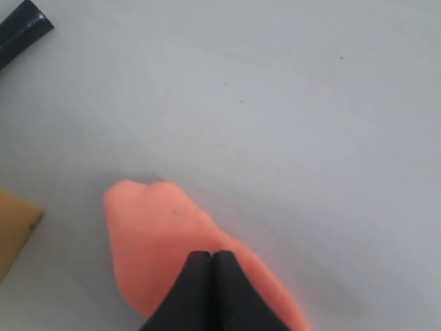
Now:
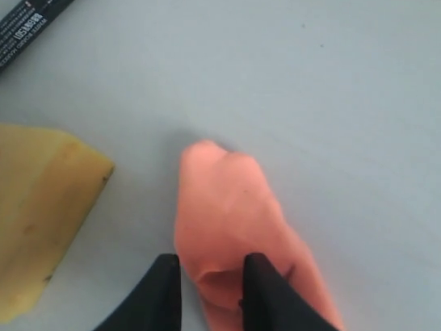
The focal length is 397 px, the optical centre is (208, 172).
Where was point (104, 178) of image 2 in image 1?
[31, 226]
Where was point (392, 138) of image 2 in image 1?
[301, 186]
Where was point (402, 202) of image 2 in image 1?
[309, 247]
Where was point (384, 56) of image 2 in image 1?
[296, 111]
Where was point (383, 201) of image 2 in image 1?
[292, 246]
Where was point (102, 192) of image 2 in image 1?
[30, 239]
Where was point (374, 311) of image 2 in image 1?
out of view
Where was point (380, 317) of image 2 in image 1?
out of view
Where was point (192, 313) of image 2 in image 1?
out of view
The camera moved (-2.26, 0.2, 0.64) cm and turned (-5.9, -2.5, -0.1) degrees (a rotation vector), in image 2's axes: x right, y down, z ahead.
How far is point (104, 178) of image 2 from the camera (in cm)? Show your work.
In image 1: (31, 226)
Lens distortion: small
Corrected for the turn = (31, 226) rotated by (5.9, 2.5, 0.1) degrees = (53, 184)
Parallax in x = 53 − 104 = -51 px
Pixels from centre = 53 − 208 = -155 px
Depth = (focal length × move right − pixels from centre × move ahead) ÷ parallax = (397 × (-2.26) − (-155) × 0.64) ÷ (-51) = (-897.22 − (-99.2)) ÷ (-51) = -798.02 ÷ (-51) = 15.6 cm
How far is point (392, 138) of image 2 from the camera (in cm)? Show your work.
In image 1: (301, 186)
Lens distortion: small
Corrected for the turn = (301, 186) rotated by (5.9, 2.5, 0.1) degrees = (320, 145)
Parallax in x = 320 − 392 = -72 px
Pixels from centre = 320 − 208 = 112 px
Depth = (focal length × move right − pixels from centre × move ahead) ÷ parallax = (397 × (-2.26) − 112 × 0.64) ÷ (-72) = (-897.22 − 71.68) ÷ (-72) = -968.9 ÷ (-72) = 13.5 cm
